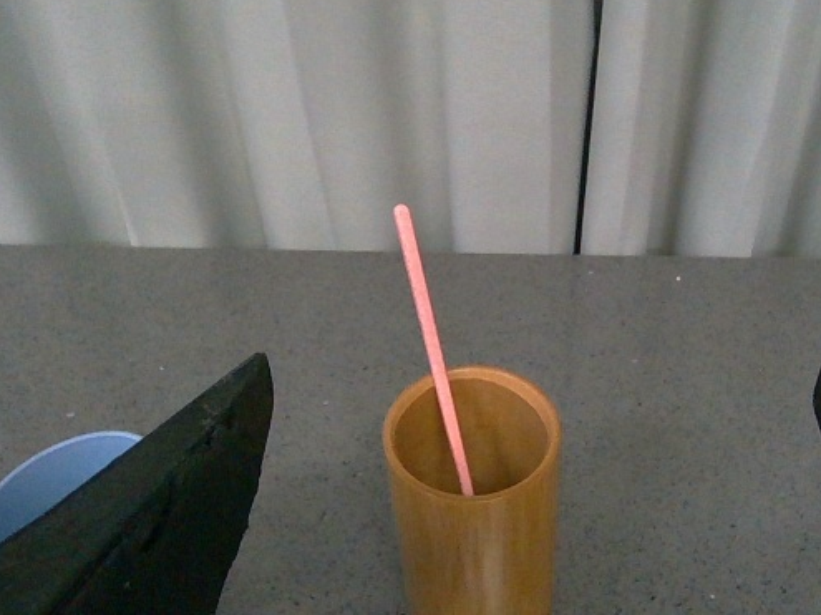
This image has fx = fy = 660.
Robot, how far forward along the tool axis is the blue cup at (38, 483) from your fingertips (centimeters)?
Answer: Still 13 cm.
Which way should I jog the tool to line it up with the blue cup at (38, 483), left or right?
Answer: Hmm, left.
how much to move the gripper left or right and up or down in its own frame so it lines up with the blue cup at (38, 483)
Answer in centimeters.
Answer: It's 22 cm to the left and 20 cm down.
